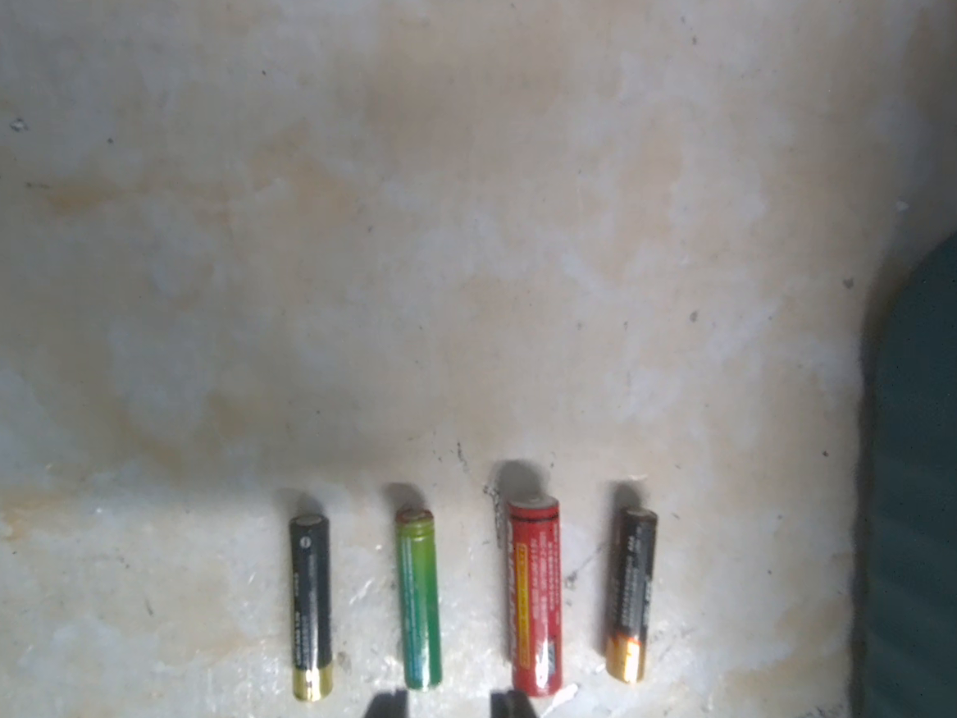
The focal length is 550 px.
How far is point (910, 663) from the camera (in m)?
0.136
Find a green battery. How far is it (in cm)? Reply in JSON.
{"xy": [414, 521], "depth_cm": 13.7}
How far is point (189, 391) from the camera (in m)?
0.136
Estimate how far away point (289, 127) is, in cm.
13.2
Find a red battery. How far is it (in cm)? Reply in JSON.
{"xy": [535, 514], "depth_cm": 13.5}
